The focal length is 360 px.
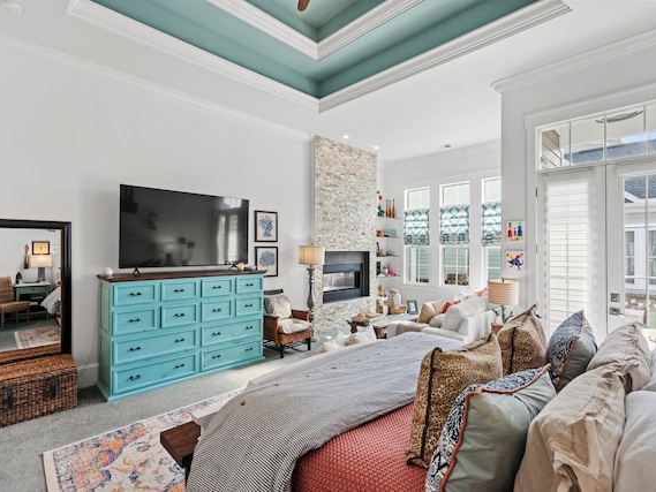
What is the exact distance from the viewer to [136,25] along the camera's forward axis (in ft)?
9.51

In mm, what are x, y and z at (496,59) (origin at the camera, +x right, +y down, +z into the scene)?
(1545, -1715, 3255)

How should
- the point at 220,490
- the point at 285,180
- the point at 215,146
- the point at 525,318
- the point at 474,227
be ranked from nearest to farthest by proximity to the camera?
1. the point at 220,490
2. the point at 525,318
3. the point at 215,146
4. the point at 285,180
5. the point at 474,227

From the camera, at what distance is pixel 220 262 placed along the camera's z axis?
169 inches

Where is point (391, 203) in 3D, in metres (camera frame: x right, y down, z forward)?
(1.34, -0.91, 7.52)

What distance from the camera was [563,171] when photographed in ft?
11.3

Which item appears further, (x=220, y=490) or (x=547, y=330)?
(x=547, y=330)

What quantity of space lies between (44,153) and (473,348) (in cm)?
388

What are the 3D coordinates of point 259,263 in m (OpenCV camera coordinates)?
(-0.96, 0.24, 5.04)

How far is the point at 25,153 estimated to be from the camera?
317 cm

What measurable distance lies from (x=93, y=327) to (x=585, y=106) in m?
5.19

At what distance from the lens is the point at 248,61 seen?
3701mm

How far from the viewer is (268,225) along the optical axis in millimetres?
5145

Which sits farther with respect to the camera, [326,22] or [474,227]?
[474,227]

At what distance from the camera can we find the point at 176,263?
12.8 ft

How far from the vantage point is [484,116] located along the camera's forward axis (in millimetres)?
4739

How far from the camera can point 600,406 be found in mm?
959

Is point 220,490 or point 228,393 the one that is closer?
point 220,490

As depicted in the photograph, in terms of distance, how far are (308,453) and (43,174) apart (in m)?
3.49

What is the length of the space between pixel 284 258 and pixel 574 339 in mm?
4166

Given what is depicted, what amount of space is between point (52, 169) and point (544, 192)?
4.73 metres

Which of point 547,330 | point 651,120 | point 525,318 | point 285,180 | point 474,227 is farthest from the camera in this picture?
point 474,227

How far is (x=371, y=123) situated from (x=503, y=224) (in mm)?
2315
